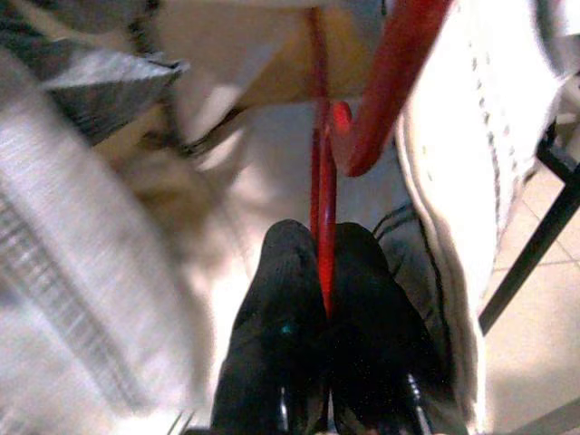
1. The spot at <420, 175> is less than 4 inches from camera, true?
Yes
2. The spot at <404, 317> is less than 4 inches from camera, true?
Yes
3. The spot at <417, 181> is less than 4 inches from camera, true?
Yes
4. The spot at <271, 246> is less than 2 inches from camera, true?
No
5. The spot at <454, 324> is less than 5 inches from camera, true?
Yes
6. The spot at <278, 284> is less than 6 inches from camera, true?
Yes
